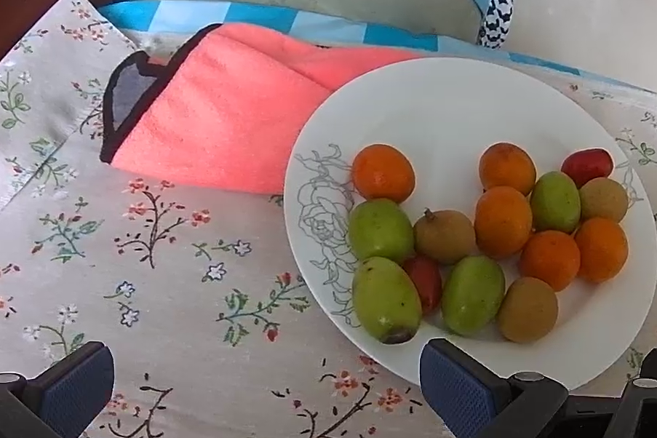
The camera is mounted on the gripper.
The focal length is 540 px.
How much distance separates the camera from the small orange at (383, 172)?
24.9 centimeters.
How much distance separates the camera from the floral cloth?
28.4 centimeters.
How much distance separates the camera from the green fruit at (386, 300)?
21.1 centimeters.
How much distance separates the camera from the white plate?
30.1 centimeters.
